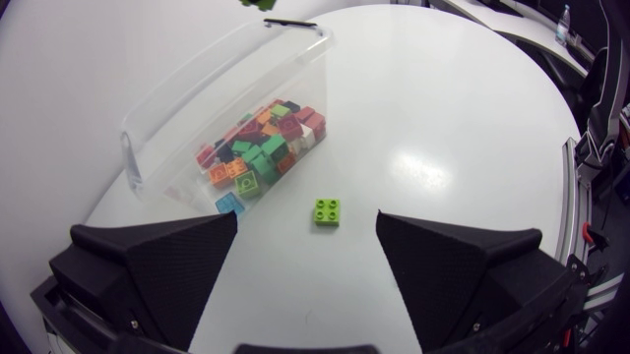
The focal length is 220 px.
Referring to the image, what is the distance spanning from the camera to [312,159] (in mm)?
353

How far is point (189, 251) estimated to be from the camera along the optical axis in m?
0.06

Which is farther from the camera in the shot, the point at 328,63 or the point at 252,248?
the point at 328,63

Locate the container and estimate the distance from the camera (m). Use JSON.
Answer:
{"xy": [187, 108], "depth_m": 0.314}

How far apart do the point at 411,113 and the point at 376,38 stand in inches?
12.30

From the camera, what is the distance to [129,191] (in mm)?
411

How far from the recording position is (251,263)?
27.8 centimetres

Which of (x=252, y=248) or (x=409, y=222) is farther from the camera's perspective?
(x=252, y=248)

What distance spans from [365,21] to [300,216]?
0.67 meters

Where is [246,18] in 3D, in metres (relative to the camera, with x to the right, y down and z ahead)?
(-0.177, -0.427, 0.555)

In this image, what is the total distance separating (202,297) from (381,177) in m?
0.29

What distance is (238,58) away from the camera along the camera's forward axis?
336 millimetres

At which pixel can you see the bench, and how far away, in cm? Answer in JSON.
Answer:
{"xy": [444, 138], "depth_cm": 32.4}

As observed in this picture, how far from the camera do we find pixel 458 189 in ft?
0.89

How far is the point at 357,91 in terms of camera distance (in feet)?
1.39

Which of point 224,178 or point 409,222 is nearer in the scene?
point 409,222

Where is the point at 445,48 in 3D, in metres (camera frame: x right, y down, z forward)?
(0.385, -0.308, 0.470)

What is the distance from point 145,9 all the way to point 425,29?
0.79m

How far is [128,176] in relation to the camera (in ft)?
0.57
